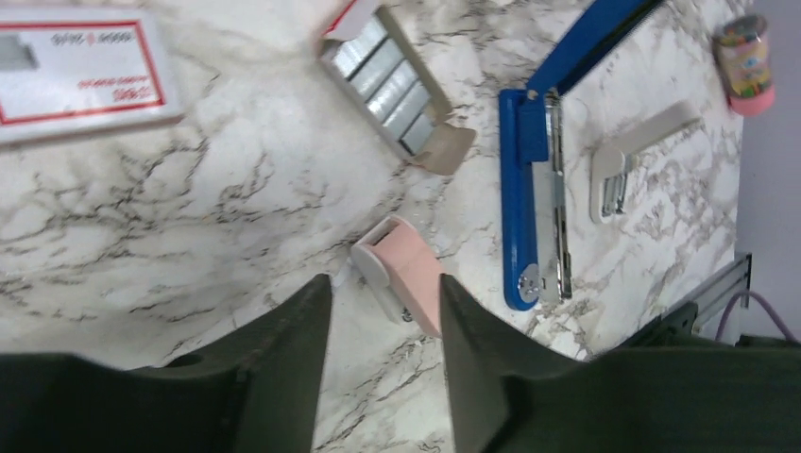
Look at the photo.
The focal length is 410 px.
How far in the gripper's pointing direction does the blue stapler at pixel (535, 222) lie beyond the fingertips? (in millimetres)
About 101 millimetres.
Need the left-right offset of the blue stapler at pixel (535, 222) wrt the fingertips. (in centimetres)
9.6 centimetres right.
